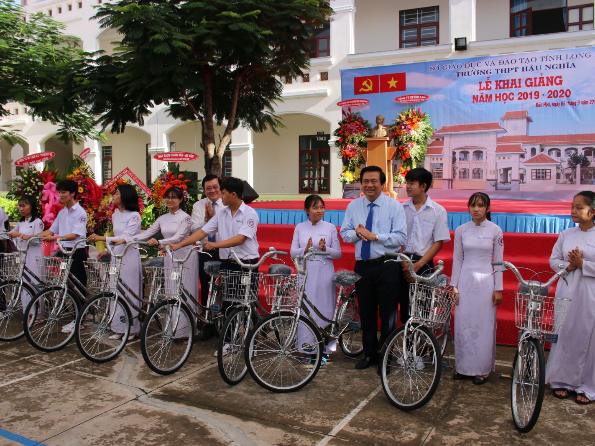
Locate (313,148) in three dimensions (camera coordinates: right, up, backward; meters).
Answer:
(0.65, 2.97, -20.52)

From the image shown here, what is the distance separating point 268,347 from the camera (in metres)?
4.12

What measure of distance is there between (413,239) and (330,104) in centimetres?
1379

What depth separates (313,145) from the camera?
20.5 metres

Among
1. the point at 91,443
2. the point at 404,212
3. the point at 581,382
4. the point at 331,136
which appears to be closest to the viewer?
the point at 91,443

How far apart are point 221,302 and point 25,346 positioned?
7.32 ft

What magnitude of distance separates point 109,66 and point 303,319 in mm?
6181

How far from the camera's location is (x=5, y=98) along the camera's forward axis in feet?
34.3

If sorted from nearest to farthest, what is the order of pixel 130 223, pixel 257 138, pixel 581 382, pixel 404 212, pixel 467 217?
pixel 581 382 < pixel 404 212 < pixel 130 223 < pixel 467 217 < pixel 257 138

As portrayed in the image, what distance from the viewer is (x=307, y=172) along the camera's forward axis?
20.6 metres

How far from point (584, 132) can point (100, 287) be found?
33.4ft

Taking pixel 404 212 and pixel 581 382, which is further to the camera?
pixel 404 212

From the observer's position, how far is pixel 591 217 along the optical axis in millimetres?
3902

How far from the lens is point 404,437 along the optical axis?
336cm

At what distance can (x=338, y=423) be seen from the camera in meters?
3.57

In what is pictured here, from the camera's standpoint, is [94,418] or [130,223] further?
[130,223]

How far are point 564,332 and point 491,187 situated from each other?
7.99 metres

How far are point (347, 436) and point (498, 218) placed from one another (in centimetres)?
445

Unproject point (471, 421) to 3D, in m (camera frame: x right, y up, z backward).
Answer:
(1.21, -1.38, -3.60)

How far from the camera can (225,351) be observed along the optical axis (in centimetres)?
424

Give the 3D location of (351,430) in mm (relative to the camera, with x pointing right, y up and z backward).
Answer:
(363, -1391, -3458)

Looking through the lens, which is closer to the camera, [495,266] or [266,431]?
[266,431]

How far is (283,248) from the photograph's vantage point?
290 inches
